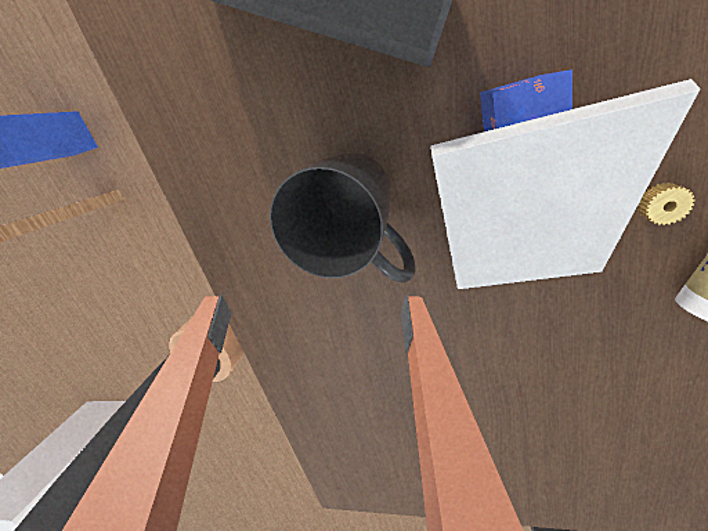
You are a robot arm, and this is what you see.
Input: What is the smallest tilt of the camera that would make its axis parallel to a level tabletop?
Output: 60 deg
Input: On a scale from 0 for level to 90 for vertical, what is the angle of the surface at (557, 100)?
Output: 0 deg
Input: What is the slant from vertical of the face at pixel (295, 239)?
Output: 1 deg
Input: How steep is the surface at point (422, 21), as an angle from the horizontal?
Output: 0 deg
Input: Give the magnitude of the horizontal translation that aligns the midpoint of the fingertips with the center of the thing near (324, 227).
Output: 21 millimetres
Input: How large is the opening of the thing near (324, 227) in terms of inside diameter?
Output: 76 millimetres
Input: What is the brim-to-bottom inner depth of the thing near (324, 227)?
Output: 96 millimetres
